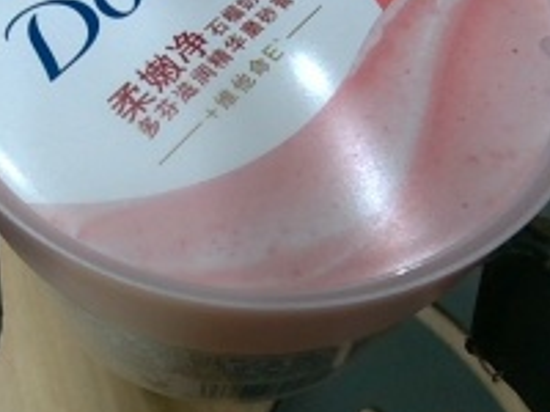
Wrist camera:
Query: How far is the spot at pixel x=169, y=149 from me, looking through this camera in mm? Use a full sentence.
Result: From the viewpoint of this photo, the spot at pixel x=169, y=149 is 66 mm away.
Query: I'd like the distance from the camera to the spot at pixel x=342, y=223. Report lengths in mm. Use a full sentence.
Result: The estimated depth of the spot at pixel x=342, y=223 from the camera is 67 mm.
Query: please estimate depth for the spot at pixel x=419, y=89
Report lengths in mm. Use a full sentence.
Result: The spot at pixel x=419, y=89 appears at a camera distance of 74 mm.
Query: The spot at pixel x=521, y=193 is how far from the camera in mm? Use a full sentence.
Result: The depth at the spot at pixel x=521, y=193 is 71 mm.
Query: Range to the spot at pixel x=369, y=234 in mm? Use a full sentence.
Result: The estimated depth of the spot at pixel x=369, y=234 from the camera is 67 mm.
Query: What's the camera depth reading for the spot at pixel x=372, y=188 in mm? Use a full sentence.
Result: The spot at pixel x=372, y=188 lies at roughly 69 mm from the camera.
Query: What's the z-distance of the spot at pixel x=262, y=339 from the camera in mm? Use a full sentence.
Result: The estimated depth of the spot at pixel x=262, y=339 from the camera is 67 mm.
Query: Quick check: how far is the spot at pixel x=262, y=339 from the spot at pixel x=169, y=149 in mm? Use a full sentence.
Result: The spot at pixel x=169, y=149 lies at a distance from the spot at pixel x=262, y=339 of about 24 mm.
